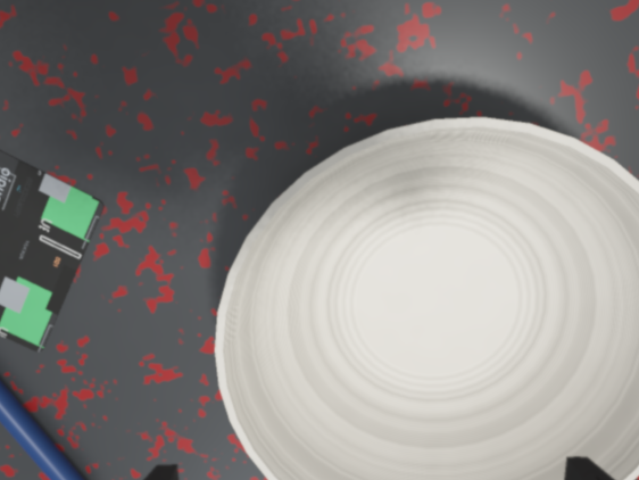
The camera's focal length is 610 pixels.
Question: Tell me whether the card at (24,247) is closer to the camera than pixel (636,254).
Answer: No.

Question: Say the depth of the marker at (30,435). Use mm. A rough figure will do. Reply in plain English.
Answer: Approximately 303 mm.

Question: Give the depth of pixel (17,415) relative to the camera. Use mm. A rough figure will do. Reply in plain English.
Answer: Pixel (17,415) sits about 301 mm away.

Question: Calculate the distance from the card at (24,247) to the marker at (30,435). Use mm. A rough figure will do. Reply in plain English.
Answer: Best guess: 95 mm.

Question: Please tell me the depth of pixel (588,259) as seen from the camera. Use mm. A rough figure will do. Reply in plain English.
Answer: Approximately 253 mm.

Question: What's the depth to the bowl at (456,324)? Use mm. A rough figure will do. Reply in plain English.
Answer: Somewhere near 281 mm.

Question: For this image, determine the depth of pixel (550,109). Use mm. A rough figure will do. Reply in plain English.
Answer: Around 254 mm.

